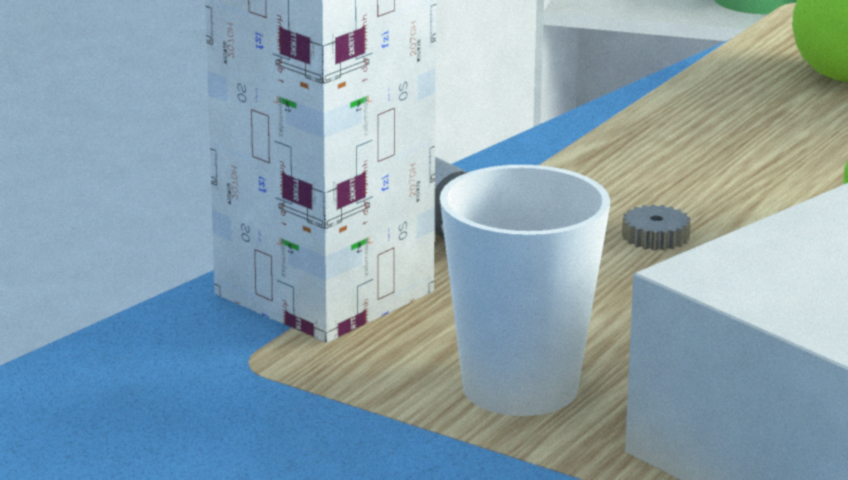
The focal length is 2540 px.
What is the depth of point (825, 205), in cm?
104.3
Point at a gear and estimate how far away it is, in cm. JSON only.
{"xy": [656, 227], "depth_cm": 119.2}
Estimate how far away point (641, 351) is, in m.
0.994
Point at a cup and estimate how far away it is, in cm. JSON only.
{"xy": [523, 282], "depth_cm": 101.1}
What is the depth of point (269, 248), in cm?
110.8
